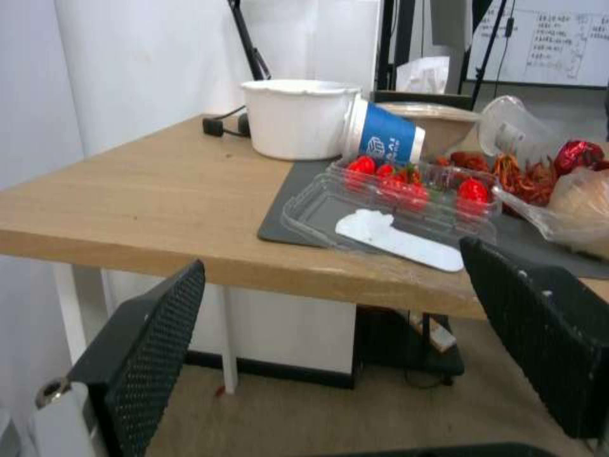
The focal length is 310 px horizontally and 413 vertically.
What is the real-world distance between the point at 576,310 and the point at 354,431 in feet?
3.473

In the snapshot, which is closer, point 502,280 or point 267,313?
point 502,280

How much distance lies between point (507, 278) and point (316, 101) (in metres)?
0.428

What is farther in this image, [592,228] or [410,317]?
[410,317]

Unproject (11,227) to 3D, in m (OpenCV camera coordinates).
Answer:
(-0.291, -0.006, 0.297)

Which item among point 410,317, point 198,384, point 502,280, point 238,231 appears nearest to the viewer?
point 502,280

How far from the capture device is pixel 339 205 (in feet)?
1.147

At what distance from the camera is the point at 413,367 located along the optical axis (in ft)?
3.779

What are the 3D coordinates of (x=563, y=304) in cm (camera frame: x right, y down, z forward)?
(6.4, 1.3, 7.6)

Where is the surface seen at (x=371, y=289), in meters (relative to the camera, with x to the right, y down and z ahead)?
(0.055, 0.035, 0.260)

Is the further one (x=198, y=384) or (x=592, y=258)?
(x=198, y=384)

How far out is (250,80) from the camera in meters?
0.861

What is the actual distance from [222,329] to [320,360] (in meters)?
0.364

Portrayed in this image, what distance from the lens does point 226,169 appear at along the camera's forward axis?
48.1cm

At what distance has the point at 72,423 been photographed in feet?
0.200

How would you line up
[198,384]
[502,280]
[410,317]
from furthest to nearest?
[410,317] → [198,384] → [502,280]

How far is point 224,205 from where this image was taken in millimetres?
369

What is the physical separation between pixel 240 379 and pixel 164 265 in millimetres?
965

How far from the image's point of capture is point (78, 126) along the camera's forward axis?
94.6cm

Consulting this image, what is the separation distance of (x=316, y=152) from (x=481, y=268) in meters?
0.435

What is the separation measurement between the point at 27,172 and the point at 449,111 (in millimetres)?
1008

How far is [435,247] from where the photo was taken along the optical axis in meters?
0.293

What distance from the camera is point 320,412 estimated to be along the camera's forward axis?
106.4 cm
